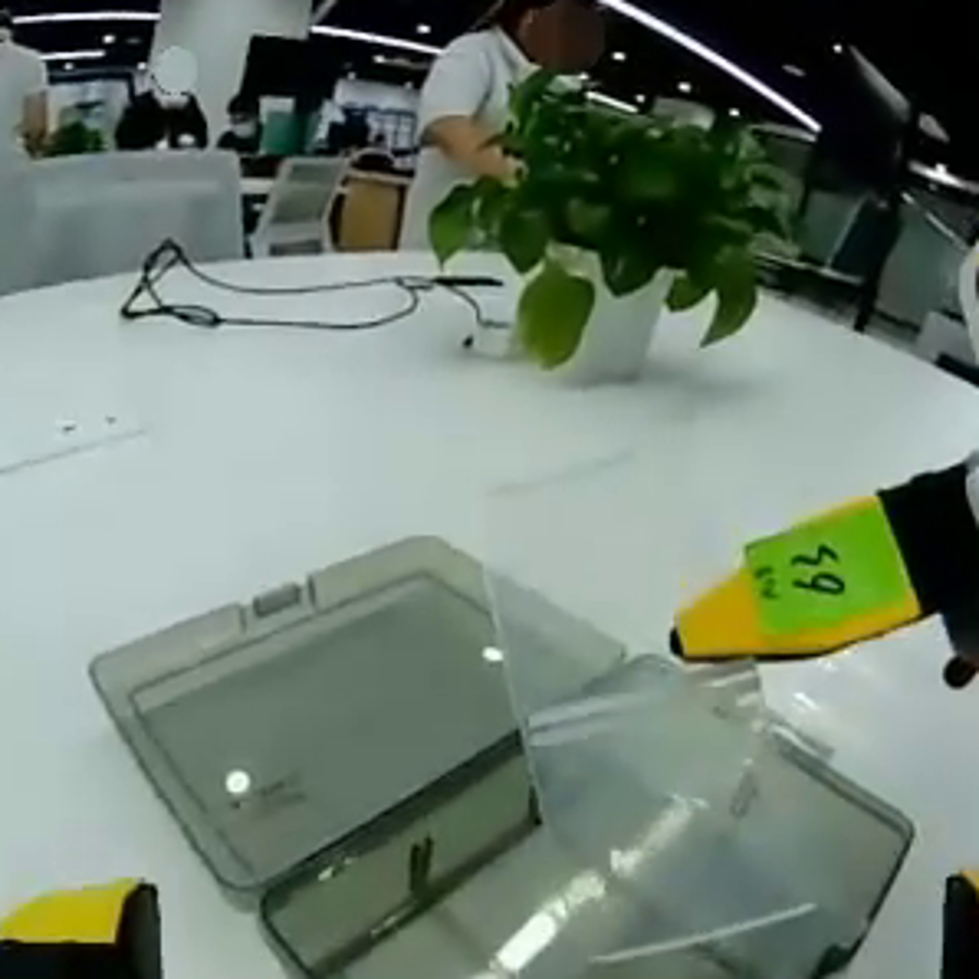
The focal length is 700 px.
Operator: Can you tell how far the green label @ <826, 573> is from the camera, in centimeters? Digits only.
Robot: 12.4
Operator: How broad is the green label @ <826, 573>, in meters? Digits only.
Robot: 0.019
